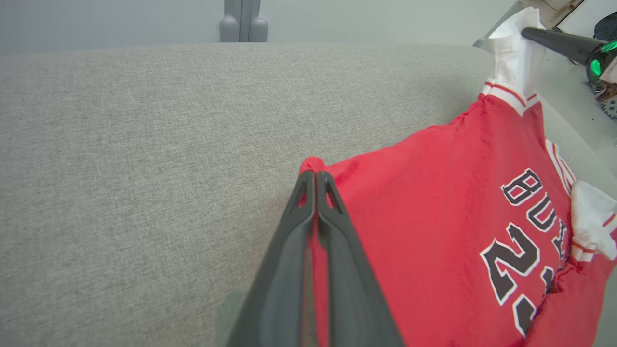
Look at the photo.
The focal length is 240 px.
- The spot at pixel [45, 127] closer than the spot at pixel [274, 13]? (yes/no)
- yes
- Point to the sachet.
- The camera can't see the sachet from here.
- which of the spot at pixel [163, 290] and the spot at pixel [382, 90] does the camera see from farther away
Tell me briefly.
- The spot at pixel [382, 90] lies farther out.
